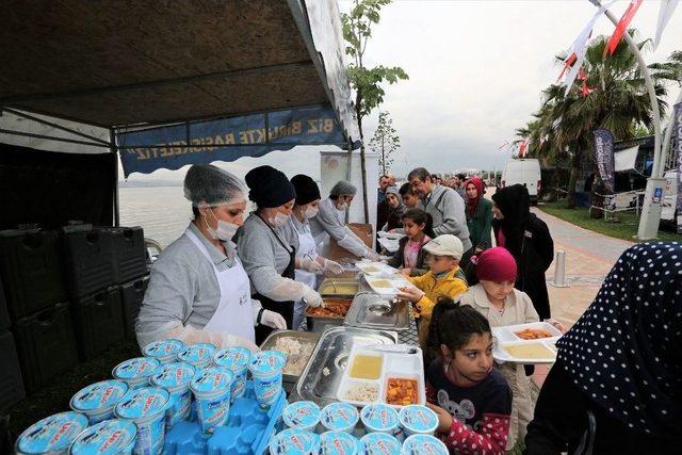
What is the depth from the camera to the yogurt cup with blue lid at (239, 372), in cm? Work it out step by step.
Edges: (232, 347), (232, 399)
True span across the view ≈ 17.5 cm
Apparent span = 399 − 347 = 52 px
Focal length ≈ 330 px
Depth = focal length × true span ÷ apparent span = 330 × 17.5 ÷ 52 = 111.1 cm
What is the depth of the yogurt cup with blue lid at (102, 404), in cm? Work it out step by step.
Edges: (122, 381), (89, 423)
True span across the view ≈ 15.2 cm
Apparent span = √((122 − 89)² + (423 − 381)²) = 53 px
Depth = focal length × true span ÷ apparent span = 330 × 15.2 ÷ 53 = 94.6 cm
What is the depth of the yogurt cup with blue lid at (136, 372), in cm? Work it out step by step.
Edges: (112, 374), (160, 364)
True span across the view ≈ 16.0 cm
Apparent span = √((160 − 112)² + (374 − 364)²) = 49 px
Depth = focal length × true span ÷ apparent span = 330 × 16.0 ÷ 49 = 107.8 cm
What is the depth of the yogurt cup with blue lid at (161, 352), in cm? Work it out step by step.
Edges: (143, 354), (185, 345)
True span across the view ≈ 16.0 cm
Apparent span = √((185 − 143)² + (354 − 345)²) = 43 px
Depth = focal length × true span ÷ apparent span = 330 × 16.0 ÷ 43 = 122.8 cm
